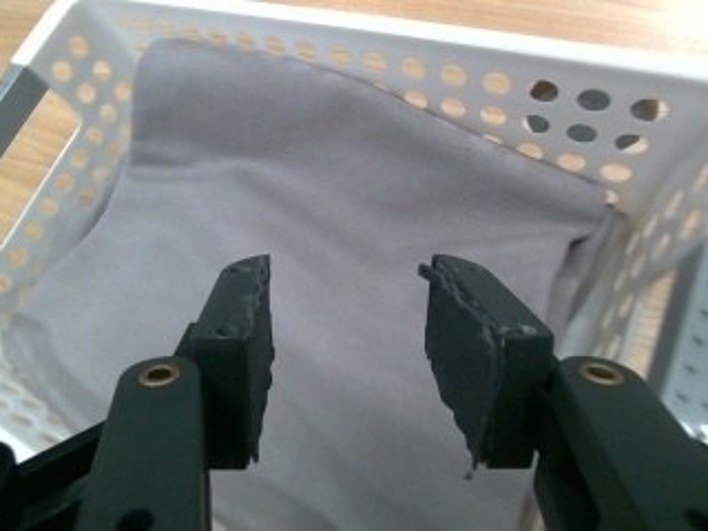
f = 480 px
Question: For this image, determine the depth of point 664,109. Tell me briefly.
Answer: Roughly 140 mm from the viewpoint.

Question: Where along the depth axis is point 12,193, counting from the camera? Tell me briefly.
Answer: Roughly 275 mm.

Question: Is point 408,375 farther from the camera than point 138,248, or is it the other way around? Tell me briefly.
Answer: Farther: point 138,248

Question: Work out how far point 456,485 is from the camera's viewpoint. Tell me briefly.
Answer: About 169 mm.

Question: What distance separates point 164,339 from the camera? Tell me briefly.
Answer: 195 mm from the camera.

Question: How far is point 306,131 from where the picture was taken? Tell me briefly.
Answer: Looks like 197 mm.

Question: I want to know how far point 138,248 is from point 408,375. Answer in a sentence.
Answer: I'd say 132 mm.

